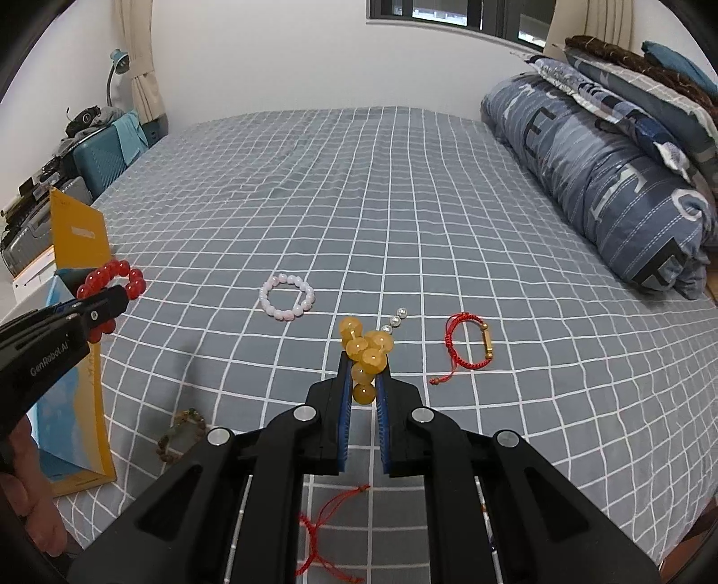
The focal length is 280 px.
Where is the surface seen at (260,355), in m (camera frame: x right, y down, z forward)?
(-0.111, 0.065, 0.268)

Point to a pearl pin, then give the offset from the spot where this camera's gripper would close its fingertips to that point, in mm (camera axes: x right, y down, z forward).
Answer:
[395,321], offset (30, -5, 170)

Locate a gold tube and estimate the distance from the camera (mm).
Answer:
[469, 343], 283 mm

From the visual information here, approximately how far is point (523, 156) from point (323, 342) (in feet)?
2.57

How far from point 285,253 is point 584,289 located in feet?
1.56

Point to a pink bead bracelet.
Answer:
[287,296]

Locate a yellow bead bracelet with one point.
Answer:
[366,348]

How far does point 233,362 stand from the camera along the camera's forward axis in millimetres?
258

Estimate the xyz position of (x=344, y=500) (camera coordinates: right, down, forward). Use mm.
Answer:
(-18, 167, 176)

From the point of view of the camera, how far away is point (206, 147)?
0.76 meters

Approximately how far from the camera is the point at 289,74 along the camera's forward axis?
0.80 m

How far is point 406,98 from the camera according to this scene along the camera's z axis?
0.86 m

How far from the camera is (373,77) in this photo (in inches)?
31.72

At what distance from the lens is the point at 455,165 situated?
0.67 metres

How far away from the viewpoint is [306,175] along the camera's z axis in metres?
0.60

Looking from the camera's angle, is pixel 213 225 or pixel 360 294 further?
pixel 213 225

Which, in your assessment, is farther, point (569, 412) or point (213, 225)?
point (213, 225)

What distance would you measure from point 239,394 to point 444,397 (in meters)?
0.20

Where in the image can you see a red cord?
[313, 537]

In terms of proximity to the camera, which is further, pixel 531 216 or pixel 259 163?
pixel 259 163

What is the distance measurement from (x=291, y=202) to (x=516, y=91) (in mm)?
787

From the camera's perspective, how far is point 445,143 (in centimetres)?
73.9
